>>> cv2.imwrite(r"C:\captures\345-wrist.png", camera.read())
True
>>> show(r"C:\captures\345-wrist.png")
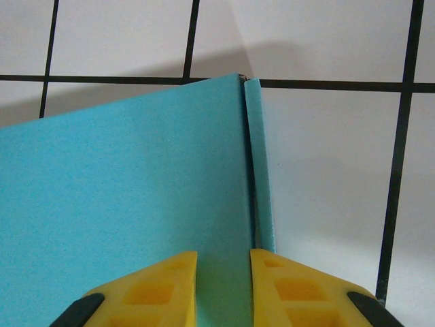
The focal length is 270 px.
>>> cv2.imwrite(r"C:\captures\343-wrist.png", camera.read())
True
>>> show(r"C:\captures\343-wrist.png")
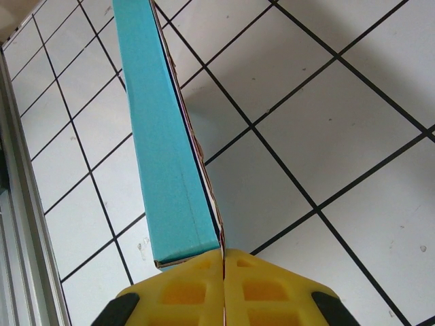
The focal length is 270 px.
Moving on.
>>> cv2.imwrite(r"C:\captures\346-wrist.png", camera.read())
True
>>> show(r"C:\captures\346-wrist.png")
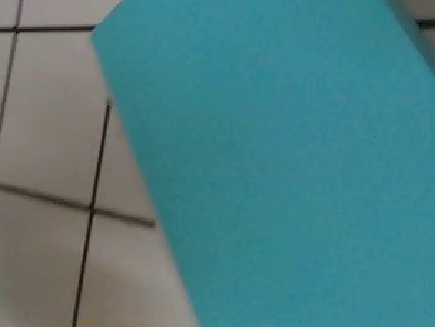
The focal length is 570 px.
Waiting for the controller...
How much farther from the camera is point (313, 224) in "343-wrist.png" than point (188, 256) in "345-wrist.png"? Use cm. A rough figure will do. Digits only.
14
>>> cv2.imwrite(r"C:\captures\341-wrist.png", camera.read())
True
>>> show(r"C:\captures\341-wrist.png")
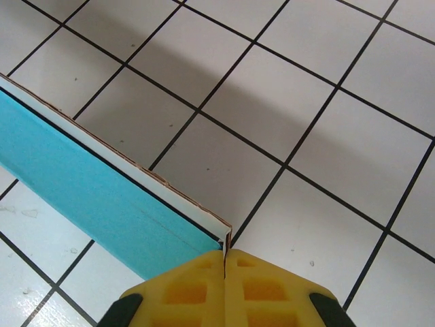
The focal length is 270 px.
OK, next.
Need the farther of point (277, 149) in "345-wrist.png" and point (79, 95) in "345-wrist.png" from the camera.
point (79, 95) in "345-wrist.png"
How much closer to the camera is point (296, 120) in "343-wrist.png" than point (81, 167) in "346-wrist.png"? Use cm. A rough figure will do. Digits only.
8
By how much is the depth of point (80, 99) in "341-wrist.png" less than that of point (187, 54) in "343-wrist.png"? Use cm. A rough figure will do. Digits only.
5
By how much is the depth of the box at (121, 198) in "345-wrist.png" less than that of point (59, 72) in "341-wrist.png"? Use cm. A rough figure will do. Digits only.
18
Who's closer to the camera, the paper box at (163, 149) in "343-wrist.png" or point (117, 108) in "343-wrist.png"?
paper box at (163, 149) in "343-wrist.png"
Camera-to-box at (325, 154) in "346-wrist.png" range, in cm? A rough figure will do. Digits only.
20
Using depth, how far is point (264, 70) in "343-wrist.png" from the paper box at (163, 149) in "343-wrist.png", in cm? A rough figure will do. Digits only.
19
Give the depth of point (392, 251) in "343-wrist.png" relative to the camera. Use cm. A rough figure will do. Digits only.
19
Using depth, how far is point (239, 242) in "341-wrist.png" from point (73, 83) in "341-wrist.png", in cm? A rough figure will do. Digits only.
24
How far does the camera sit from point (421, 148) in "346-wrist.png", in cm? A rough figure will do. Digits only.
18
